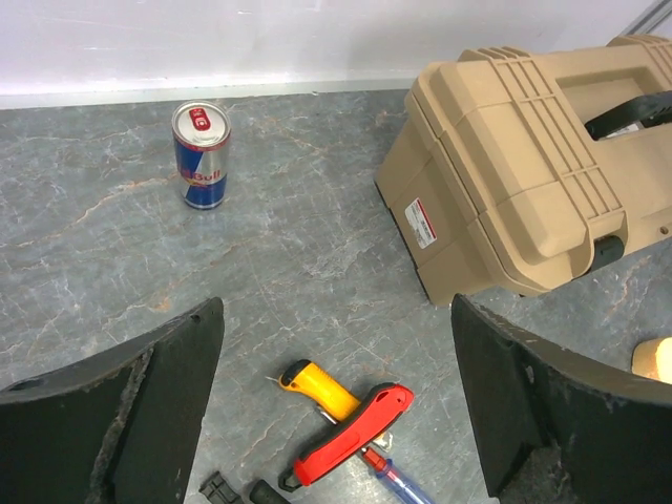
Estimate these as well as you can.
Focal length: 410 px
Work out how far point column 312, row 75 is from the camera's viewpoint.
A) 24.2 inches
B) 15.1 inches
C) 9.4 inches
A
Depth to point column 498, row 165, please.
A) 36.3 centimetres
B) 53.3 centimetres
A
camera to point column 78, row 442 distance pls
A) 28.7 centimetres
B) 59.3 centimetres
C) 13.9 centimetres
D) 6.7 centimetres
D
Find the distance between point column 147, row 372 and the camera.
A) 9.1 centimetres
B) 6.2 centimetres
A
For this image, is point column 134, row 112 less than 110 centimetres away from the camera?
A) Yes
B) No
A
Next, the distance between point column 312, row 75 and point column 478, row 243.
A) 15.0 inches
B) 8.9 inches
A
